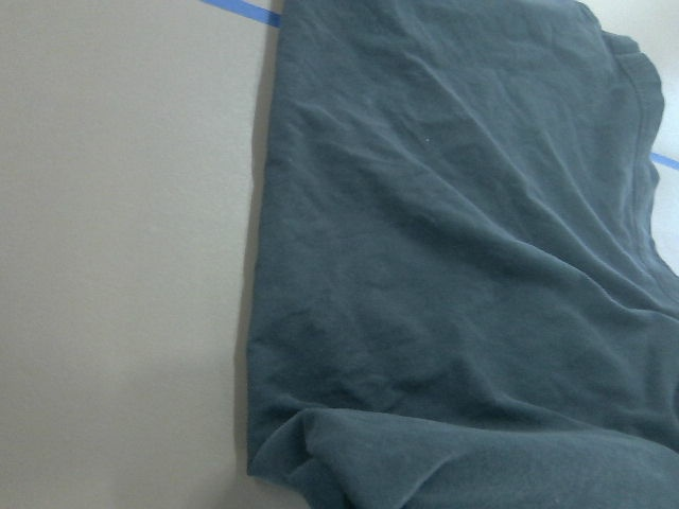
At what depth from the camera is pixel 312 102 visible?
28.0 centimetres

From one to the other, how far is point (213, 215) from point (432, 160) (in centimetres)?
14.9

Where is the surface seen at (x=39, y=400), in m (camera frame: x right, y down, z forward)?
(-0.112, 0.054, 0.184)

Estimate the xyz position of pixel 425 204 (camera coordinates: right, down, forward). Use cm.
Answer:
(5.1, -3.2, 29.3)

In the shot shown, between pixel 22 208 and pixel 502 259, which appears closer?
pixel 22 208

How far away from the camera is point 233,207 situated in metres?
0.243

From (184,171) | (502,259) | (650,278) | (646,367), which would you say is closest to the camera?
(184,171)

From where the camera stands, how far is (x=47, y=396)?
186 millimetres

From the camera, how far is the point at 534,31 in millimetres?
418

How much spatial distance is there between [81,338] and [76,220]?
1.95 inches

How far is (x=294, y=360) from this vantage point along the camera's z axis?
0.236 m

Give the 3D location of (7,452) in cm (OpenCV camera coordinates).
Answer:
(-11.8, 7.0, 17.5)

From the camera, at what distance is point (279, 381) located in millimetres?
230

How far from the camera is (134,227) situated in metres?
0.217

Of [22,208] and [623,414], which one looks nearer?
[22,208]

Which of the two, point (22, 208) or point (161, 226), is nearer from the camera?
point (22, 208)

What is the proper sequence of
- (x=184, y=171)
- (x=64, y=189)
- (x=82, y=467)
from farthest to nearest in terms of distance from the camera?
1. (x=184, y=171)
2. (x=64, y=189)
3. (x=82, y=467)

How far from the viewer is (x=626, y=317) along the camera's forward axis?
35.4 centimetres

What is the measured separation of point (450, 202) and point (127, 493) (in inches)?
8.83

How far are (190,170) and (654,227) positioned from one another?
41.3cm

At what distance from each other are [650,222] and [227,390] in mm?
412

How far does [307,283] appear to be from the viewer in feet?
0.810

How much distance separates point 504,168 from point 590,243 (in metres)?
0.102
